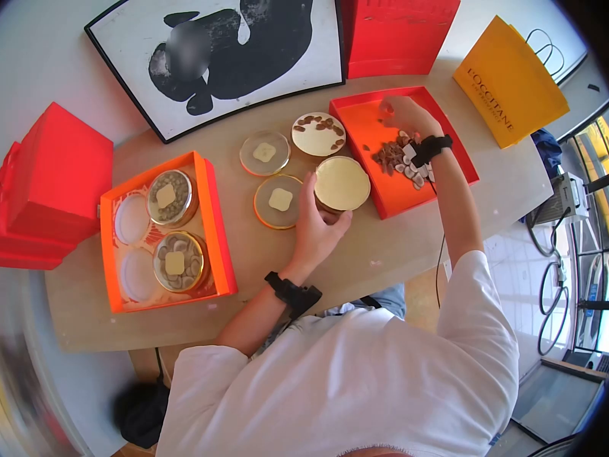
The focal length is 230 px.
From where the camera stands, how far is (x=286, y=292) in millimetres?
391

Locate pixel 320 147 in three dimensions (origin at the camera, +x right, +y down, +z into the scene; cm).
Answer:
(3.5, -16.4, 45.8)

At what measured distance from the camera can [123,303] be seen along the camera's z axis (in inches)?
15.02

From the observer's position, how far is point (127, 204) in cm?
42.9

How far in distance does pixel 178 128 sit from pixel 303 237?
1.327 ft

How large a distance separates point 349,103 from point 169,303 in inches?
23.05

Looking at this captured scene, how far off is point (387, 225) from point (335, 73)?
383mm

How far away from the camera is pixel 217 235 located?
16.44 inches

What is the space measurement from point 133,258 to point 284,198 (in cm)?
35.3

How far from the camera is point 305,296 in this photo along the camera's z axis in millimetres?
409

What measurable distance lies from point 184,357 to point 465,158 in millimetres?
730

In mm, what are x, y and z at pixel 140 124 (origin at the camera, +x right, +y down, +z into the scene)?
(-470, -314, 511)

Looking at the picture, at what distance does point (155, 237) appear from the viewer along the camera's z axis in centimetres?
40.9

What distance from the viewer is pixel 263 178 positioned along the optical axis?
48.7 centimetres

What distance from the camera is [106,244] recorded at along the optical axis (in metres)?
0.376

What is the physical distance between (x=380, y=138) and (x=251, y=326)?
1.564 feet

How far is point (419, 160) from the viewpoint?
0.394 metres

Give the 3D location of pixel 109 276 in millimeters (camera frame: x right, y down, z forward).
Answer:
(-417, 101, 365)
